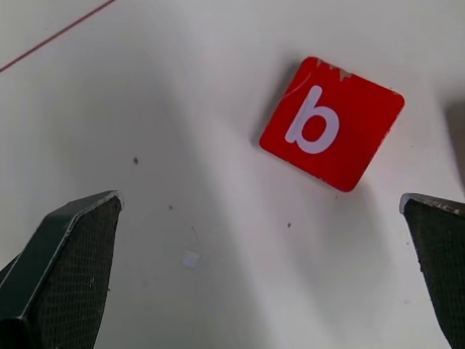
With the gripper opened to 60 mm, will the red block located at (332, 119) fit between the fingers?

yes

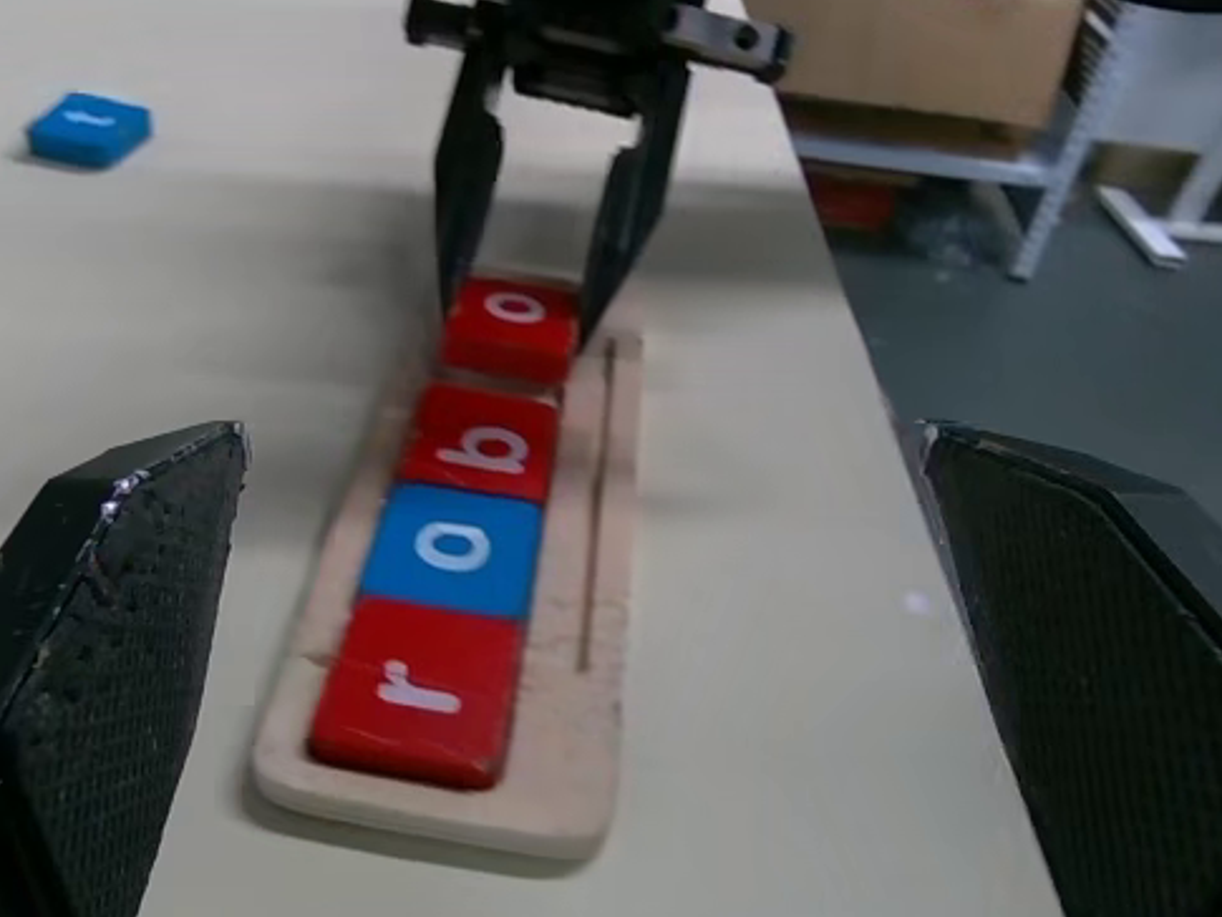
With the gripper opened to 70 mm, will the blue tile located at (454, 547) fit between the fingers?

yes

